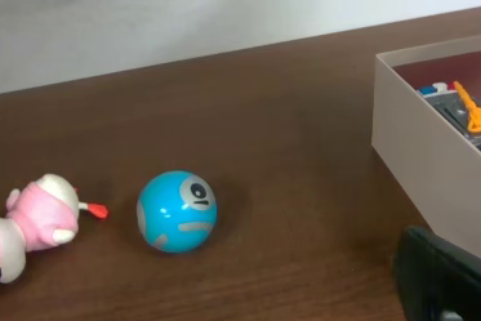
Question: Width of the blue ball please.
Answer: 5.7 cm

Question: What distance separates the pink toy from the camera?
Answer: 32.0 cm

